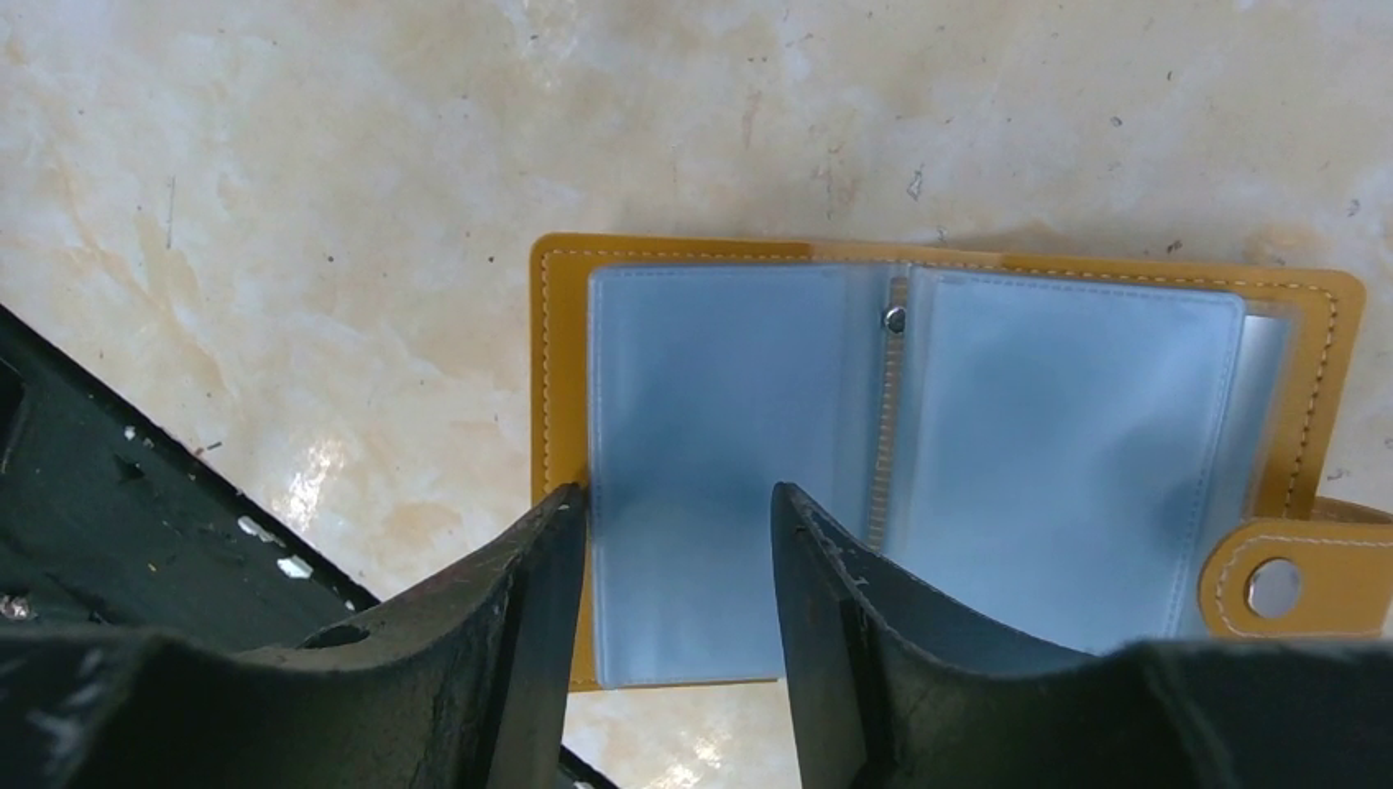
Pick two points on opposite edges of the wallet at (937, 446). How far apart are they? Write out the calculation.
Physical span ≈ 16.0 cm
Opposite edges: (535, 463), (1329, 431)
Span in pixels = √((1329 - 535)² + (463 - 431)²) = 795 px
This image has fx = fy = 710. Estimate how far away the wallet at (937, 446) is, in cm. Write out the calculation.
Depth = focal length × physical span / span in pixels = 710 × 16.0 / 795 = 14.3 cm
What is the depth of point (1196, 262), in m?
0.146
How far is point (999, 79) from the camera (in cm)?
14.5
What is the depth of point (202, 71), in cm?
18.0
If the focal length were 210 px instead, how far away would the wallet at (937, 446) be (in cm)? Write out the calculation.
Depth = focal length × physical span / span in pixels = 210 × 16.0 / 795 = 4.2 cm
